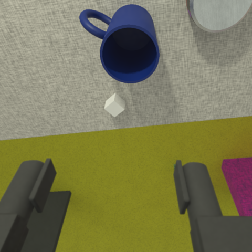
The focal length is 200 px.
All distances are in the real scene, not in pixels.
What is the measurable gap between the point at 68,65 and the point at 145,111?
6.89 inches

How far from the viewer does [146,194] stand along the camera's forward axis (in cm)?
235.5

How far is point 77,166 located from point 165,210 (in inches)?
51.93

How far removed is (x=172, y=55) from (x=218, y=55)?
0.079 metres

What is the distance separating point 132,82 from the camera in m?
0.256

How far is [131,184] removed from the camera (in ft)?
7.298

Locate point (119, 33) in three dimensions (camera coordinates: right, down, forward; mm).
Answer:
(-9, -147, 319)

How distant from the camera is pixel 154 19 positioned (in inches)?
12.08

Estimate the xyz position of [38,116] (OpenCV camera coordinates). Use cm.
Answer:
(-19.0, -2.1, 44.6)

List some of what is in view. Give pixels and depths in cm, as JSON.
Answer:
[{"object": "mug", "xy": [125, 44], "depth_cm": 33.1}, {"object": "cube", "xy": [115, 105], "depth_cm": 38.2}]

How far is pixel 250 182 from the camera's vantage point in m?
1.652

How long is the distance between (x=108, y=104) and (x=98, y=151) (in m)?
1.551

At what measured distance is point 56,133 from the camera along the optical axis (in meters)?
0.478

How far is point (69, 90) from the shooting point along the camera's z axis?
0.398 m

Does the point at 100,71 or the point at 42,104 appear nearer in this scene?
the point at 100,71

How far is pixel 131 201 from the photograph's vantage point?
2.473 m
